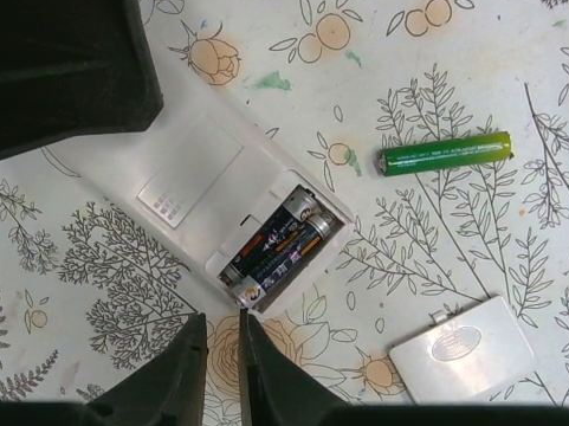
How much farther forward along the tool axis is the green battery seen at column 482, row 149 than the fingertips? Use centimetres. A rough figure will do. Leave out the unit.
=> 5
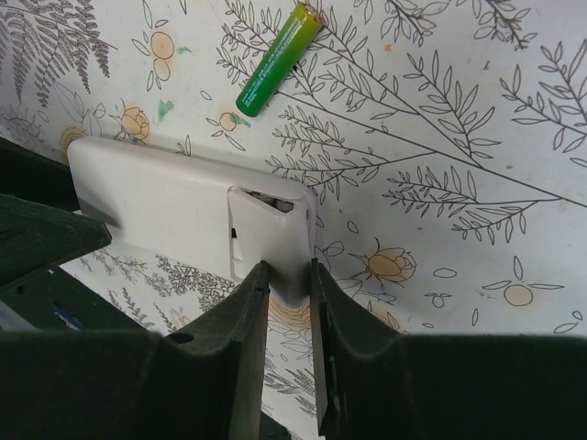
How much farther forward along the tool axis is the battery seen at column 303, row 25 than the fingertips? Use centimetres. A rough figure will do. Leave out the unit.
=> 4
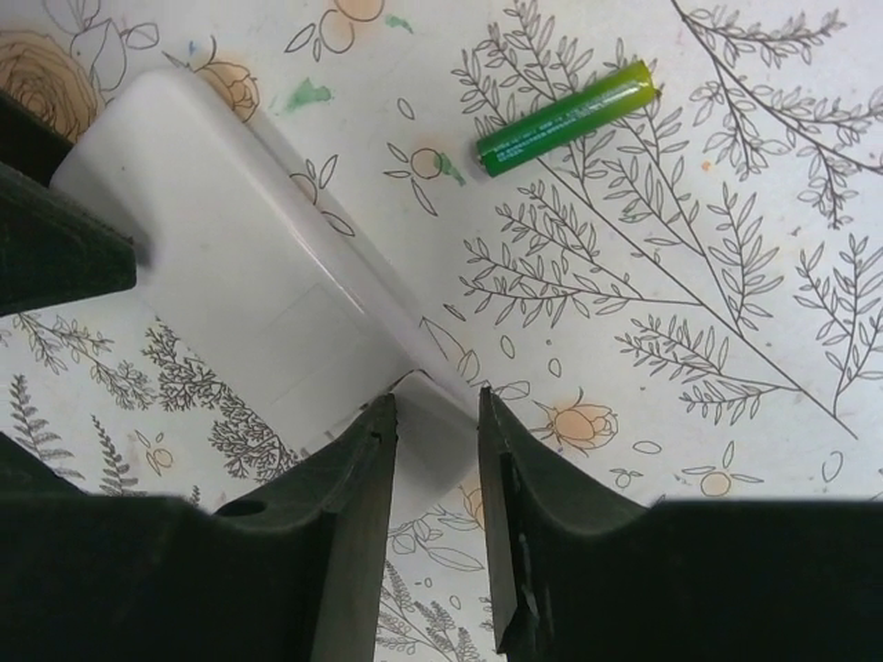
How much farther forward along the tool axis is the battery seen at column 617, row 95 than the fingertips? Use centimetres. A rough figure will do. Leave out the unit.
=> 4
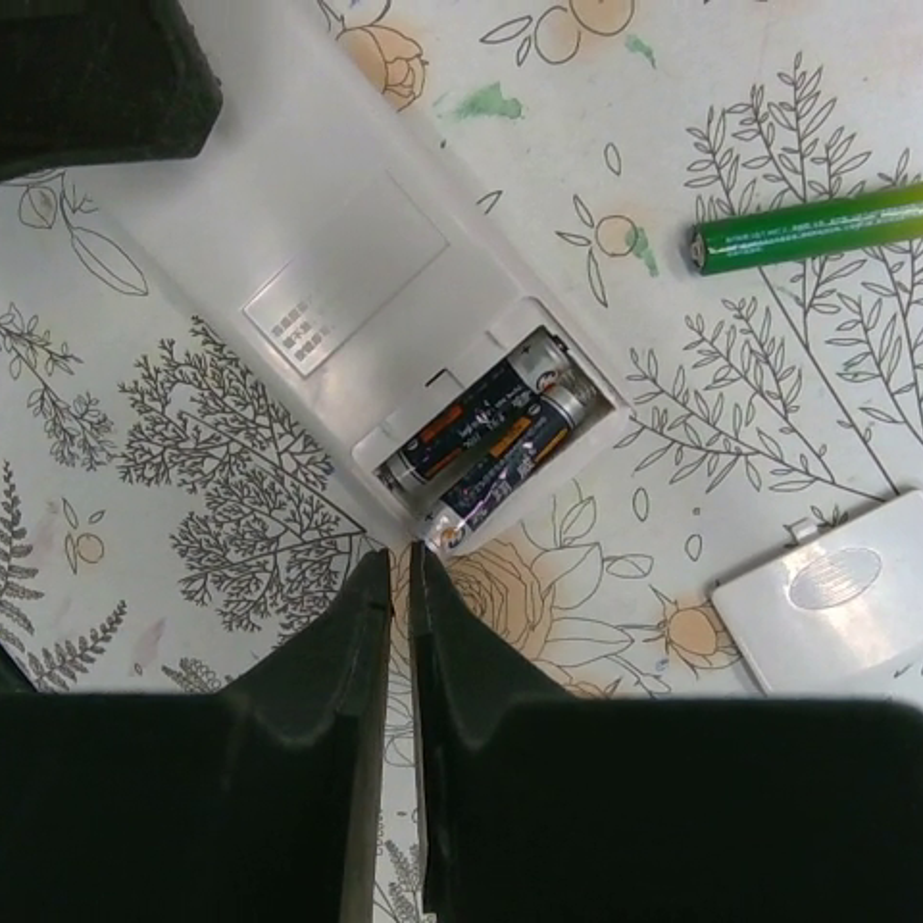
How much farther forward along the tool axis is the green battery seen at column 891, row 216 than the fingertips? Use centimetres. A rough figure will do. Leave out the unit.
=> 4
